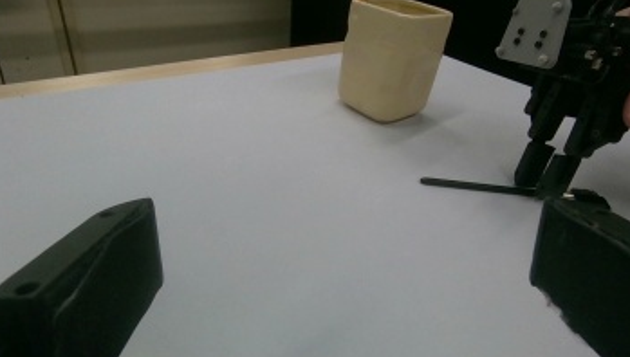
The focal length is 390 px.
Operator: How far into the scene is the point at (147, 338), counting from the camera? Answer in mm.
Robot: Around 184 mm.
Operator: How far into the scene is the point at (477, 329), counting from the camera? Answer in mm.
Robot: Around 215 mm.
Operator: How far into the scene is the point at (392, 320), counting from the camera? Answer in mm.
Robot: Around 213 mm.
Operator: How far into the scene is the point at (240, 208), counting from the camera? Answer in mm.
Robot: Around 273 mm.
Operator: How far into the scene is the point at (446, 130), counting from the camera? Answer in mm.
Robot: Around 423 mm.
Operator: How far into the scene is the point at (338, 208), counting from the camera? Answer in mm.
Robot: Around 287 mm.
